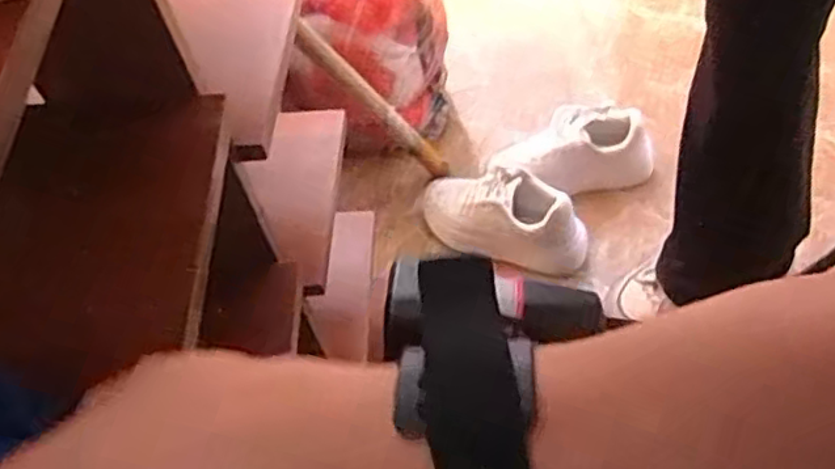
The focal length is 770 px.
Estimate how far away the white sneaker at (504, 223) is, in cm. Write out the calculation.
Edge pixels: (421, 197), (589, 245)
True size across the view ≈ 22.1 cm
Size in pixels = √((589 - 421)² + (245 - 197)²) = 175 px
Depth = focal length · true size / size in pixels = 770 · 22.1 / 175 = 97.2 cm
